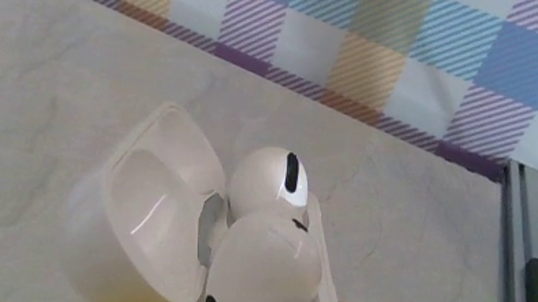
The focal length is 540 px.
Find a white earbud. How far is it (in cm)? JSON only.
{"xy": [265, 272], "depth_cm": 6.9}
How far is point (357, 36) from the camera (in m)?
0.724
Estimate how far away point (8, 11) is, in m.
0.672
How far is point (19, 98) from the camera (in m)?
0.526
